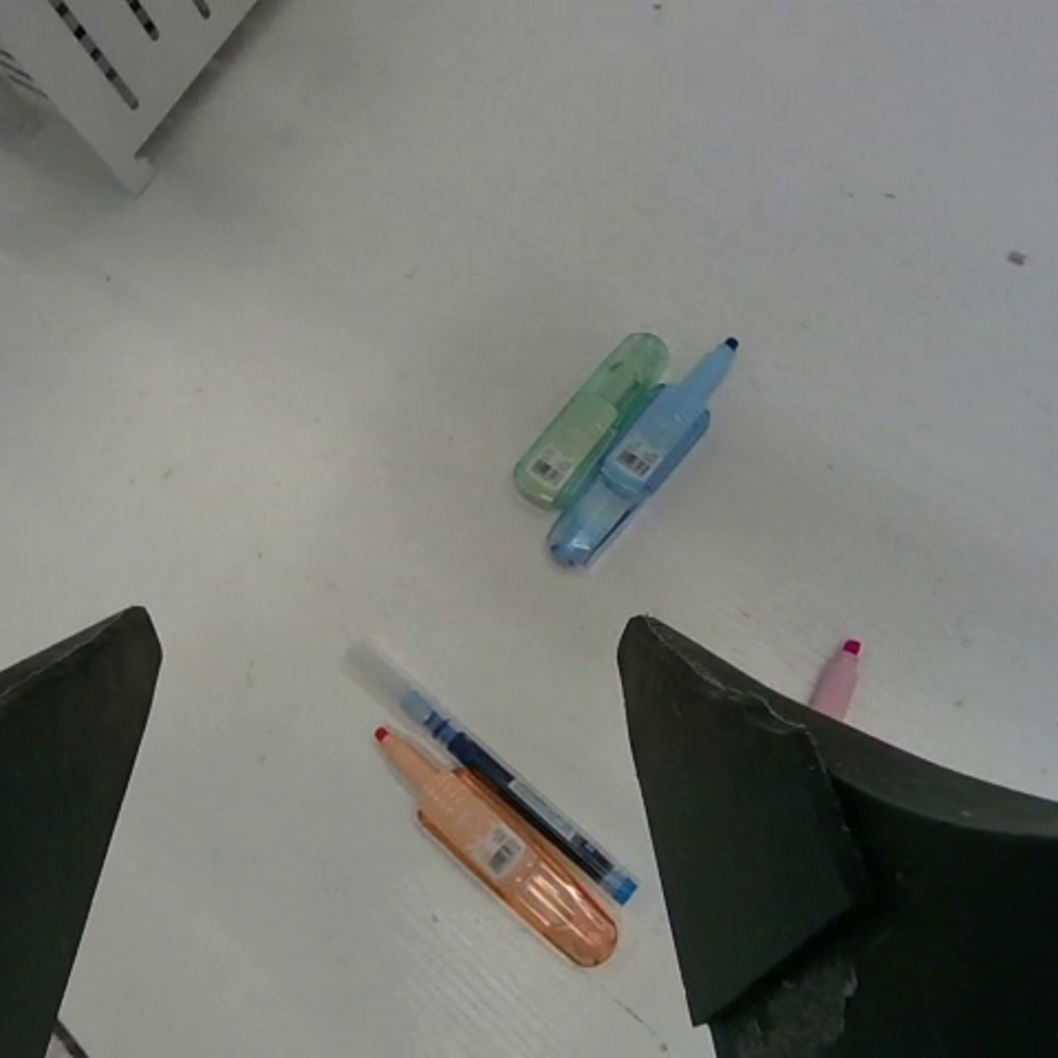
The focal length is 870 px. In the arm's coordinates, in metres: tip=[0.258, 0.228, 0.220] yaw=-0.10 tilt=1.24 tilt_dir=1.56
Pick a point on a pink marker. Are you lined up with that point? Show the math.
Pink marker: pixel (834, 688)
Spot straight below the gripper: (540, 757)
Offset right in the picture ≈ 0.106 m
Offset up in the picture ≈ 0.021 m
Picture right, in the arm's axes = (cos(yaw), sin(yaw)) = (cos(-0.10), sin(-0.10)) = (0.995, -0.100)
Picture up, in the arm's axes = (-sin(yaw), cos(yaw)) = (0.100, 0.995)
Move = offset right × picture right + offset up × picture up = 0.106 × (0.995, -0.100) + 0.021 × (0.100, 0.995) = (0.108, 0.010) m
Target = tip + move = (0.258, 0.228) + (0.108, 0.010) = (0.366, 0.238) m
Distance to move = √(0.108² + 0.010²) = 0.108 m
Lined up (within 0.02 m)? 0.108 ≥ 0.02, so no
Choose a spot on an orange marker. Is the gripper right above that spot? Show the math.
Orange marker: pixel (501, 849)
Spot straight below the gripper: (540, 757)
Offset right in the picture ≈ -0.015 m
Offset up in the picture ≈ -0.034 m
Picture right, in the arm's axes = (cos(yaw), sin(yaw)) = (cos(-0.10), sin(-0.10)) = (0.995, -0.100)
Picture up, in the arm's axes = (-sin(yaw), cos(yaw)) = (0.100, 0.995)
Move = offset right × picture right + offset up × picture up = -0.015 × (0.995, -0.100) + (-0.034) × (0.100, 0.995) = (-0.018, -0.032) m
Target = tip + move = (0.258, 0.228) + (-0.018, -0.032) = (0.240, 0.196) m
Distance to move = √((-0.018)² + (-0.032)²) = 0.037 m
Lined up (within 0.02 m)? 0.037 ≥ 0.02, so no
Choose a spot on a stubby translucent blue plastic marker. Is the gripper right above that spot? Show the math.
Stubby translucent blue plastic marker: pixel (644, 457)
Spot straight below the gripper: (540, 757)
Offset right in the picture ≈ 0.048 m
Offset up in the picture ≈ 0.113 m
Picture right, in the arm's axes = (cos(yaw), sin(yaw)) = (cos(-0.10), sin(-0.10)) = (0.995, -0.100)
Picture up, in the arm's axes = (-sin(yaw), cos(yaw)) = (0.100, 0.995)
Move = offset right × picture right + offset up × picture up = 0.048 × (0.995, -0.100) + 0.113 × (0.100, 0.995) = (0.059, 0.108) m
Target = tip + move = (0.258, 0.228) + (0.059, 0.108) = (0.317, 0.336) m
Distance to move = √(0.059² + 0.108²) = 0.123 m
Lined up (within 0.02 m)? 0.123 ≥ 0.02, so no
